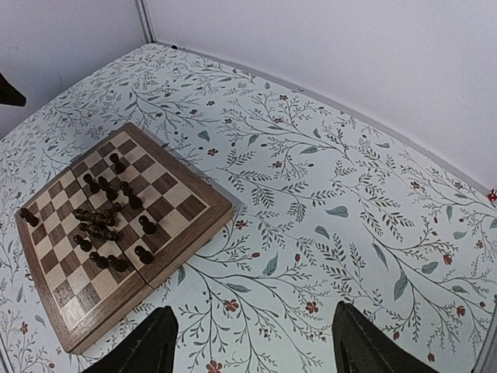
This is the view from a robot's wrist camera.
<question>Fingertips to the small pawn near (147,225), what's the distance? Use centimetres.</question>
<answer>24.5</answer>
<question>Distance the end effector must still advance to draw even with the board near (85,298)? Use centimetres.</question>
<answer>11.3</answer>
<question>left or right of the jaws: the board near (85,298)</question>
<answer>left</answer>
